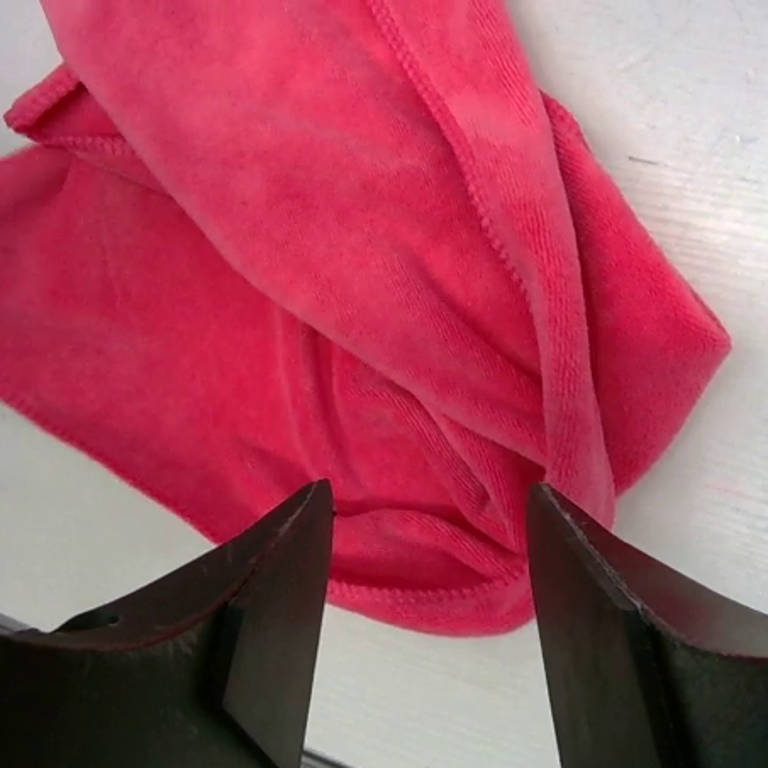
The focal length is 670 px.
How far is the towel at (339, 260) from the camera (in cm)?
24.3
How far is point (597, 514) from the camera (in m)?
0.207
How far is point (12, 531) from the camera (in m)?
0.332
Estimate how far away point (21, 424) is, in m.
0.318
